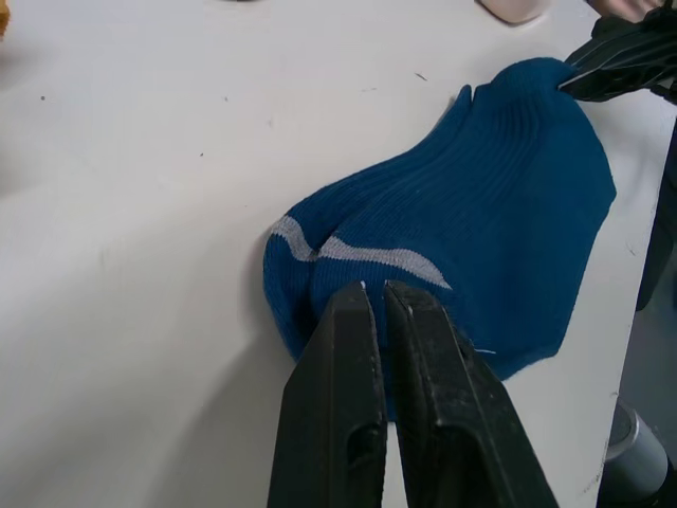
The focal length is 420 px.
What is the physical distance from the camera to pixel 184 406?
0.312 feet

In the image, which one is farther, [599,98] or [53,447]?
[599,98]

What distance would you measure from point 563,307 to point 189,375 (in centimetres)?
13.0

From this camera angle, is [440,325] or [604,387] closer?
[440,325]

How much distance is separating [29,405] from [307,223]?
77 mm

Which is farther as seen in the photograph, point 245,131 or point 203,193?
point 245,131

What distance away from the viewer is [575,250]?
0.171 meters

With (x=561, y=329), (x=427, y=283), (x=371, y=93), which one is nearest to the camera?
(x=427, y=283)

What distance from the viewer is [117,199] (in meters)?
0.114

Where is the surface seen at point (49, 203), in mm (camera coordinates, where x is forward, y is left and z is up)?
(105, 74, 13)

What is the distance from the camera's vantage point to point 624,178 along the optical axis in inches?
11.49

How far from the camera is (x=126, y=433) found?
0.088m

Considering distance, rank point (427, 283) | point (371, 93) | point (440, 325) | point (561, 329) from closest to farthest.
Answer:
point (440, 325) < point (427, 283) < point (561, 329) < point (371, 93)

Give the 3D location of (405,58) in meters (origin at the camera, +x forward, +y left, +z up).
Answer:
(0.237, -0.038, 0.111)

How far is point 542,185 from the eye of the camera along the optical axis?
0.182m

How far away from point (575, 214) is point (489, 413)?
152mm

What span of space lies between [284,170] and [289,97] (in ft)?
0.136

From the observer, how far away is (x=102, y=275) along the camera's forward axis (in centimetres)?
10.2

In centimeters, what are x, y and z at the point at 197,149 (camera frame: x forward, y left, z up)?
(13.5, 4.6, 3.3)

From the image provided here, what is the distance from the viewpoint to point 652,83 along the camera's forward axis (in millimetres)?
222

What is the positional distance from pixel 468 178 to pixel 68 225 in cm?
14.6

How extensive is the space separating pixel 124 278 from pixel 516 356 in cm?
12.1

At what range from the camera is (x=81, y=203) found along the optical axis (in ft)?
0.359
